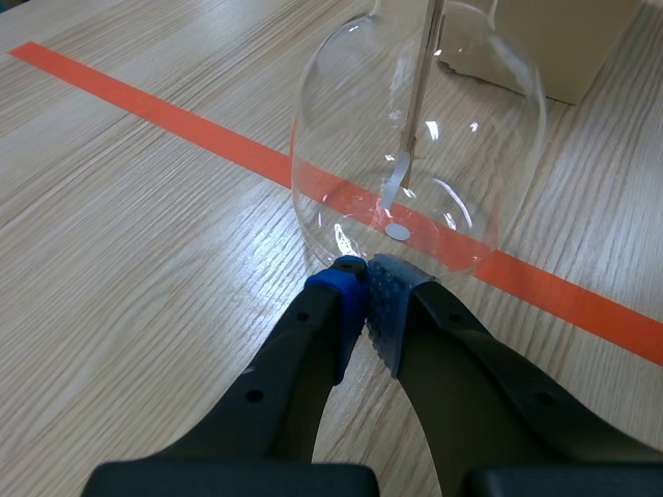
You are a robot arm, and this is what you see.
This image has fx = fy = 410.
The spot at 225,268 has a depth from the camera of 186 millimetres.
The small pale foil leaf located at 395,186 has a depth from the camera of 231 millimetres.
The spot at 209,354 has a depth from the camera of 164 millimetres.
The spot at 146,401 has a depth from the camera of 154 millimetres.
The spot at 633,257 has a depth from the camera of 188 millimetres.
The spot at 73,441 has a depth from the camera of 146 millimetres.
